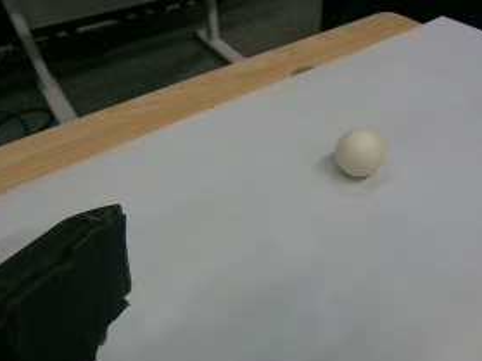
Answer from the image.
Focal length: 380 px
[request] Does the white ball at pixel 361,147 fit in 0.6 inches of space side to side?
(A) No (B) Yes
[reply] A
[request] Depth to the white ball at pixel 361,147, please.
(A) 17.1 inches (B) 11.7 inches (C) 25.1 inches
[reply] B
